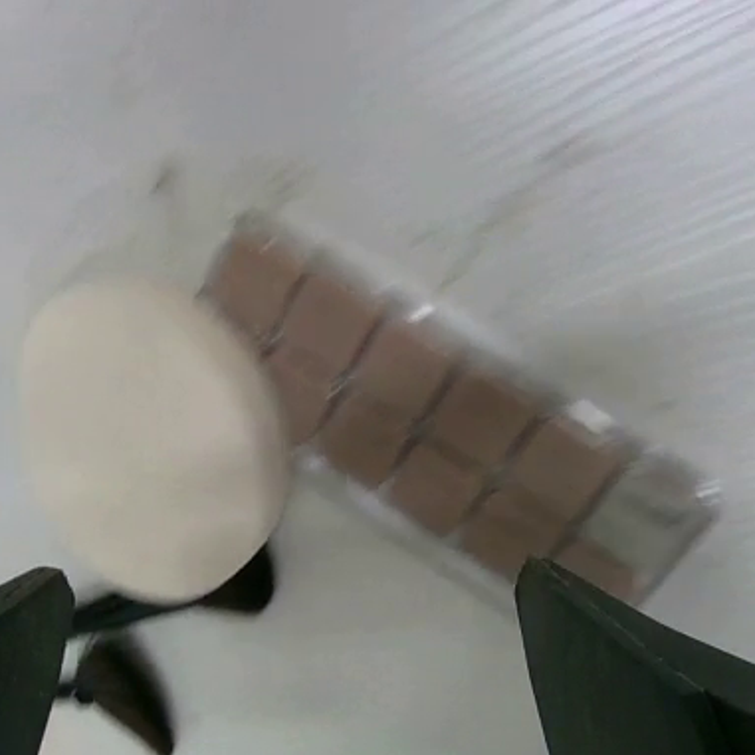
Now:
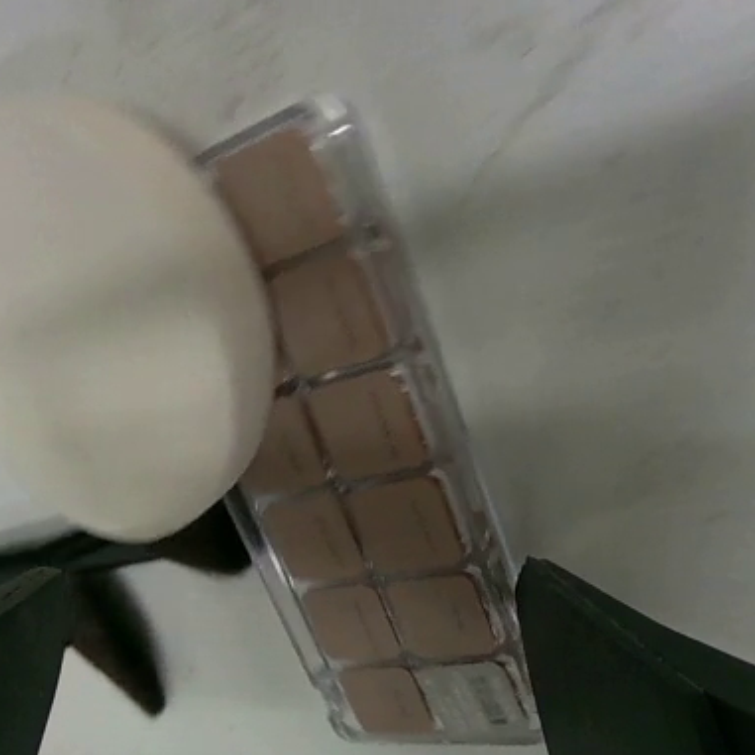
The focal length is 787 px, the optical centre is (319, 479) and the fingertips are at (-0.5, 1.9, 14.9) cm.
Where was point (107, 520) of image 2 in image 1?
[145, 584]
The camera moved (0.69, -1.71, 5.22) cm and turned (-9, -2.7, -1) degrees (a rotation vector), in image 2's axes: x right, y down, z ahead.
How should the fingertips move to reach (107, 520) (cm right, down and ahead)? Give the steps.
Match in image 1: (145, 584)
Lens distortion: small
With the camera's turn undone = (145, 584) rotated by (9, 2.7, 1) degrees = (184, 457)
Parallax in x = 184 - 107 = 77 px
Pixels from centre = 184 - 319 = -135 px
Depth = (focal length * move right - pixels from centre * move ahead) / parallax = (787 * 0.69 - (-135) * 5.22) / 77 = (543.03 - (-704.7)) / 77 = 1247.73 / 77 = 16.2 cm
Right of the camera = (x - centre x) * depth / focal length = (107 - 319) * 16.2 / 787 = -4.4 cm
Down from the camera = (y - centre y) * depth / focal length = (520 - 479) * 16.2 / 787 = 0.8 cm
From the fingertips = (right, down, depth) - fingertips = (-4.4, 0.8, 16.2) - (-0.5, 1.9, 14.9) = (-3.9, -1.1, 1.3) cm
Would closing now pinch that exact spot? no
